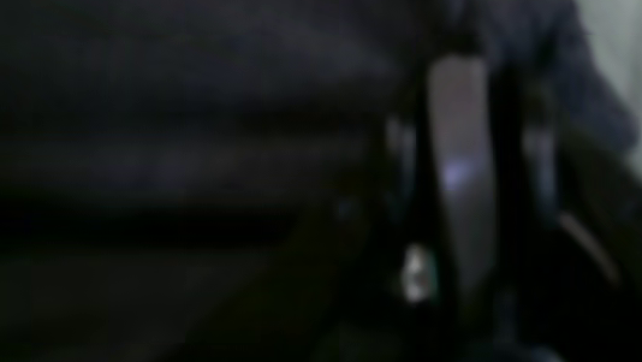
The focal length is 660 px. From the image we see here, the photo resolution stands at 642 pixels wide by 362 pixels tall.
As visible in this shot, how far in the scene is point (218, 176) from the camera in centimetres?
16.4

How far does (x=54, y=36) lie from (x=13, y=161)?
3.2 cm

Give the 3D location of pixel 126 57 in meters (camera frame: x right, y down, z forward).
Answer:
(-0.045, -0.030, 0.177)

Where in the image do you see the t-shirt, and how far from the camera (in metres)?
[85, 27], 0.181 metres

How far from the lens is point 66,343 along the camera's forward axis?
0.560ft

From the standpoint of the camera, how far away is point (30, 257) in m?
0.18

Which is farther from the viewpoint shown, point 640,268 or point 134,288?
point 134,288

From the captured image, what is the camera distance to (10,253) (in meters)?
0.18

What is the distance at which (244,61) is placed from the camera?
167 millimetres

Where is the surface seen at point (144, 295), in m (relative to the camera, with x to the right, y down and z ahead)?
(-0.038, 0.026, 0.168)

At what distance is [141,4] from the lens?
0.18 m

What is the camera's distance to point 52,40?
0.18 metres

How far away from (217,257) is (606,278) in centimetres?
10.7

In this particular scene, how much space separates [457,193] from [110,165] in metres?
0.10

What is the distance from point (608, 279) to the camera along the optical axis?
0.07m

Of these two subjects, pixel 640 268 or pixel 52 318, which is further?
pixel 52 318
